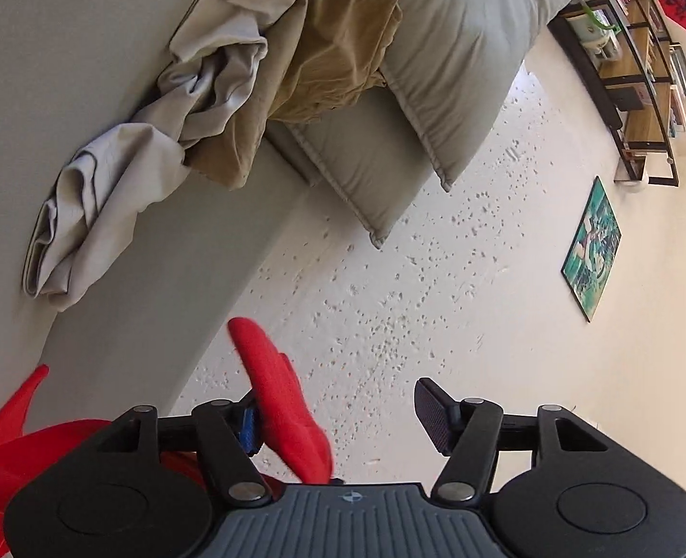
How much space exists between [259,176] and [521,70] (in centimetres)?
97.8

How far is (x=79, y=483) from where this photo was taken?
49 mm

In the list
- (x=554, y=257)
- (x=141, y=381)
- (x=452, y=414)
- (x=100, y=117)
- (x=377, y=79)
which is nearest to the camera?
(x=452, y=414)

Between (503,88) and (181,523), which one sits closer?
(181,523)

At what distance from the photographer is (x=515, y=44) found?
460 mm

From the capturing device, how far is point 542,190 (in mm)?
1026

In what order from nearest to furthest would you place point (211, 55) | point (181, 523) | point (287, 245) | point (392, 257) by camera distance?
point (181, 523)
point (211, 55)
point (287, 245)
point (392, 257)

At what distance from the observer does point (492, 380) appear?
41.13 inches

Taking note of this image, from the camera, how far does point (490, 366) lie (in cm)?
102.8

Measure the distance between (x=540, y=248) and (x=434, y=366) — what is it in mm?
550

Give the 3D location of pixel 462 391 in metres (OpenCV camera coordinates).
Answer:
(0.356, 0.333, 0.988)

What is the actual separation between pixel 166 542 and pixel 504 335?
44.71 inches

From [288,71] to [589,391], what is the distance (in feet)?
6.17

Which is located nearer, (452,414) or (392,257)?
(452,414)

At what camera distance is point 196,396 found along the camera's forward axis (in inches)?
25.94

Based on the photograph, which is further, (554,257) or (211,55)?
(554,257)

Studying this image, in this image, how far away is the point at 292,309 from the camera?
0.73 meters

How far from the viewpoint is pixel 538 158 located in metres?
1.00

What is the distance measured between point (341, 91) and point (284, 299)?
44.6 centimetres

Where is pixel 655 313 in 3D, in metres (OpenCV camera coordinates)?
(2.066, 0.184, 1.689)

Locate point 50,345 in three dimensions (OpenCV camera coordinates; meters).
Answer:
(-0.395, 0.081, 0.354)

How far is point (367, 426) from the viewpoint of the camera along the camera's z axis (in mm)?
855

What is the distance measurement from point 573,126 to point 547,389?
1.06 m
